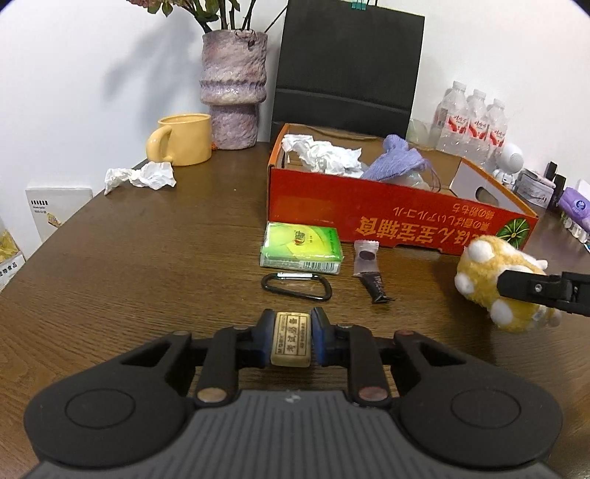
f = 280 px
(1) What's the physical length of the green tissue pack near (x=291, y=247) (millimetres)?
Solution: Approx. 66 millimetres
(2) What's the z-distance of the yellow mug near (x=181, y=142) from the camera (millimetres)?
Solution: Approx. 397 millimetres
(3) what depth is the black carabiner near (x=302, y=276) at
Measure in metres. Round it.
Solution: Approx. 0.22 metres
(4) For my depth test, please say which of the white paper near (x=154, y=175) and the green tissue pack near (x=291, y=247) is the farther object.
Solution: The white paper
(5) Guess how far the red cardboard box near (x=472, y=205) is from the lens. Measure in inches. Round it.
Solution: Approx. 9 inches
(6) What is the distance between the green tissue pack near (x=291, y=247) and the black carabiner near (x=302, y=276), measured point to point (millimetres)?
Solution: Approx. 26 millimetres
